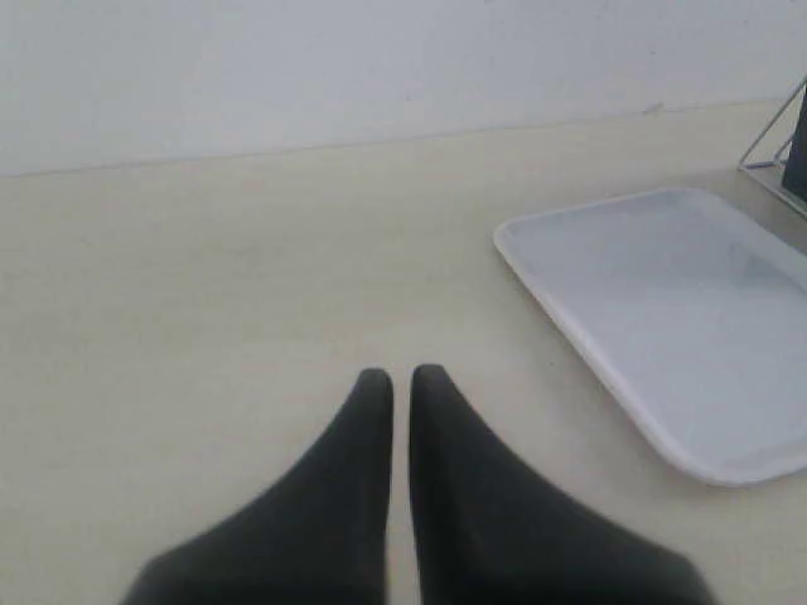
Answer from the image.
The estimated depth of the tray near (687, 322) from the camera is 16 in.
